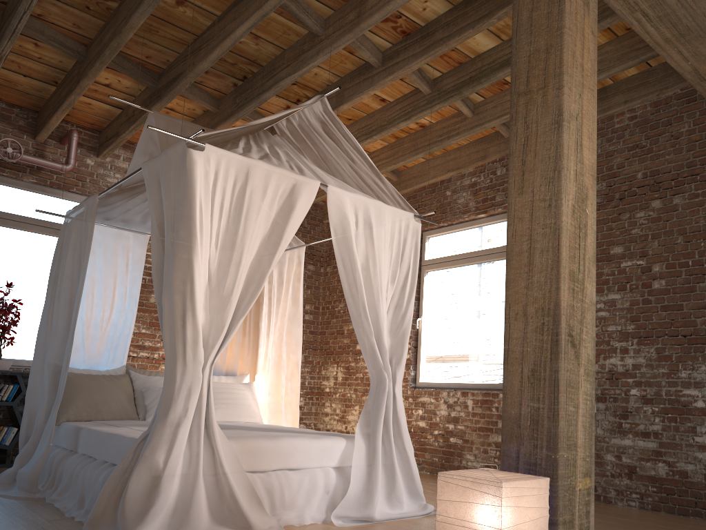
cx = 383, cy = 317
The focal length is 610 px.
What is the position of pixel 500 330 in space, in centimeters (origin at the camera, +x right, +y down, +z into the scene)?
(116, 13, 606)

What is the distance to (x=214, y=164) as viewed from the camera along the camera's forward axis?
3341mm

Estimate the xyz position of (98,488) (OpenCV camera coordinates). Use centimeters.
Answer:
(-161, 97, 345)

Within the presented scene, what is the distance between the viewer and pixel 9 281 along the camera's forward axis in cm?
579

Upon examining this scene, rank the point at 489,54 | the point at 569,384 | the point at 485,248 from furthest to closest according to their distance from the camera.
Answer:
the point at 485,248 > the point at 489,54 > the point at 569,384

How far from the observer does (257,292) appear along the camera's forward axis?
11.3 ft

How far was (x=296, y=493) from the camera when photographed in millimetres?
3660

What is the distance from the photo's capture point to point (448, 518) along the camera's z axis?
91.1 inches

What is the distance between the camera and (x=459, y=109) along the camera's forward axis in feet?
19.0

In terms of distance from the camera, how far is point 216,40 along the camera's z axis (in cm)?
447

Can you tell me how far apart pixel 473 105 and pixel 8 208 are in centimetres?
453

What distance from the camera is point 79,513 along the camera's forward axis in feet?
11.4

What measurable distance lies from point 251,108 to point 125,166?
204 cm

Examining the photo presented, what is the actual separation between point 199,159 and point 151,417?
7.75 ft

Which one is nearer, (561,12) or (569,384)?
(569,384)

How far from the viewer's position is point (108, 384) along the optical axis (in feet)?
15.7

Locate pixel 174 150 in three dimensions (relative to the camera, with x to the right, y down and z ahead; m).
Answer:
(-1.16, -0.92, 3.36)

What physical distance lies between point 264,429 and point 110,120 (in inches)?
147

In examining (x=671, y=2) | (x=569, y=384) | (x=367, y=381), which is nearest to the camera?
(x=569, y=384)

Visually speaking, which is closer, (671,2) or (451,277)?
(671,2)

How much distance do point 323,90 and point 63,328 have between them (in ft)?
9.71

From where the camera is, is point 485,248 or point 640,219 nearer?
point 640,219

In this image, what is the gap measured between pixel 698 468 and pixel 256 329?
403cm
